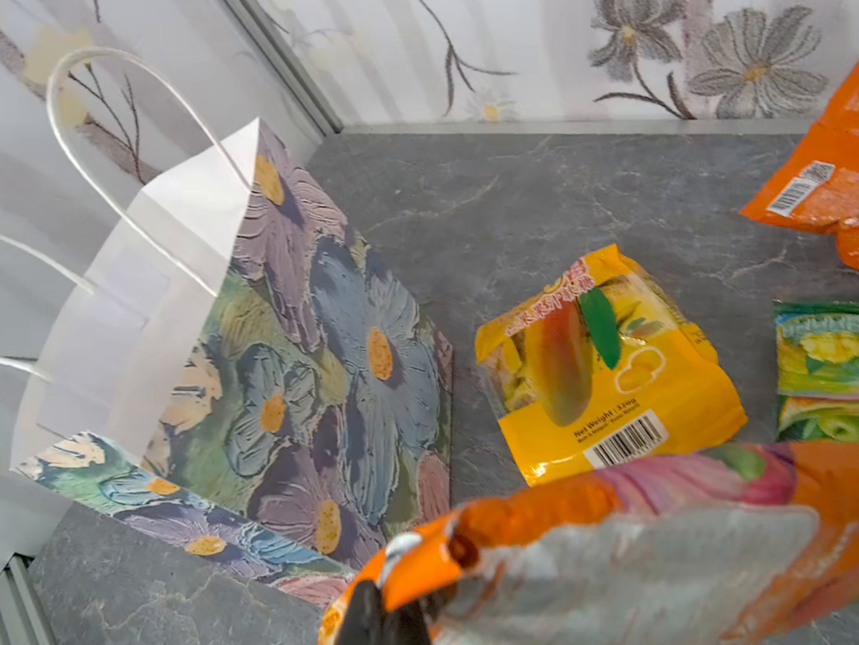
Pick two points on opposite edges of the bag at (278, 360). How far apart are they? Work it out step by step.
True size ≈ 23.9 cm
Edges: (100, 509), (388, 270)
Size in pixels = √((388 − 100)² + (509 − 270)²) = 374 px
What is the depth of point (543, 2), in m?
0.525
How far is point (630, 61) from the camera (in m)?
0.521
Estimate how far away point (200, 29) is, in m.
0.729
